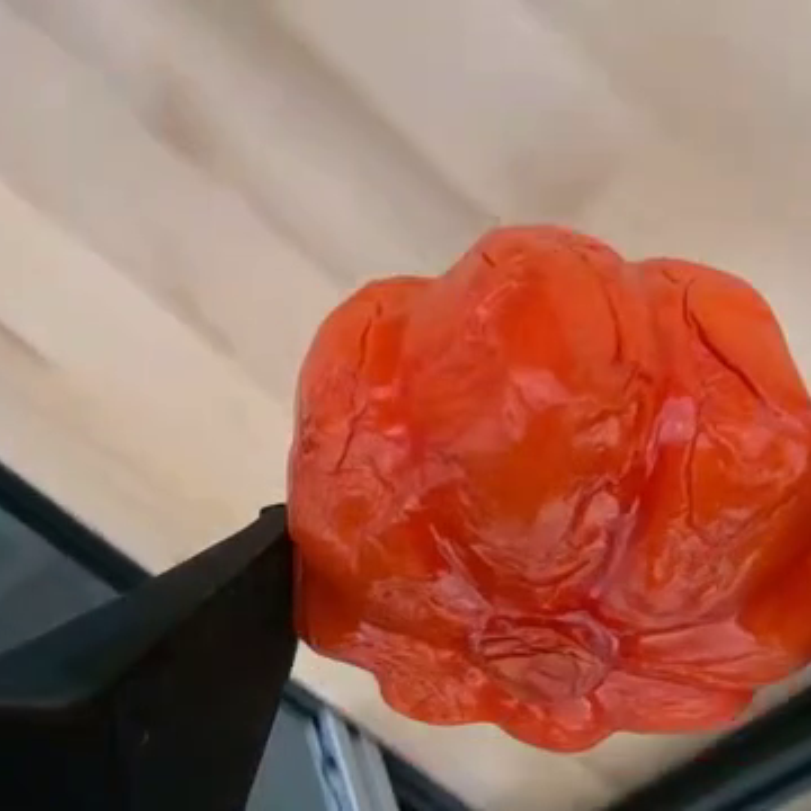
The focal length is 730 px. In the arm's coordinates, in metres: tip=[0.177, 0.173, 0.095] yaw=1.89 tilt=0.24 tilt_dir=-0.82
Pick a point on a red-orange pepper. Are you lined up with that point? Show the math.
Red-orange pepper: pixel (557, 483)
Going straight down, the gripper lands at: (566, 538)
Error right in the picture: about 0.001 m
Error up in the picture: about 0.025 m
Picture right, in the arm's axes = (cos(yaw), sin(yaw)) = (cos(1.89), sin(1.89)) = (-0.314, 0.949)
Picture up, in the arm's axes = (-sin(yaw), cos(yaw)) = (-0.949, -0.314)
Move = error right * picture right + error up * picture up = 0.001 * (-0.314, 0.949) + 0.025 * (-0.949, -0.314) = (-0.024, -0.007) m
Target = tip + move = (0.177, 0.173) + (-0.024, -0.007) = (0.153, 0.166) m
Distance to move = sqrt((-0.024)^2 + (-0.007)^2) = 0.025 m
Lined up (within 0.02 m)? 0.025 >= 0.02, so no
